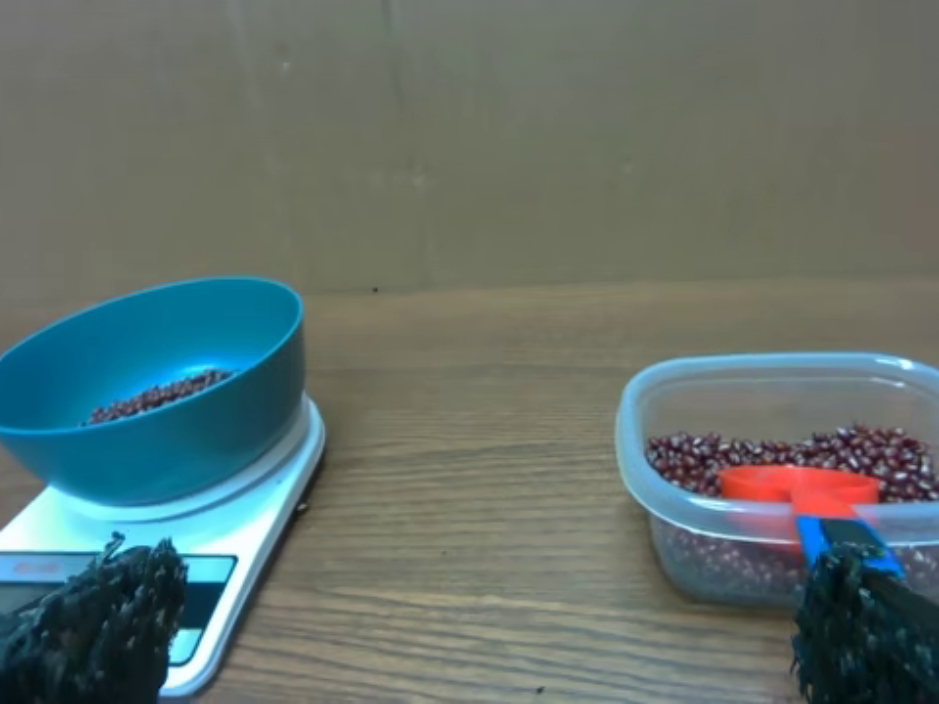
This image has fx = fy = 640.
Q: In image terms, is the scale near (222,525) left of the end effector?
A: yes
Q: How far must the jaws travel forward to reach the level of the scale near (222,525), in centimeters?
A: 18.9
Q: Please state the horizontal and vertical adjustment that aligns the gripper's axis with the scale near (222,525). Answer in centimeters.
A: 14.5 to the left / 15.0 down
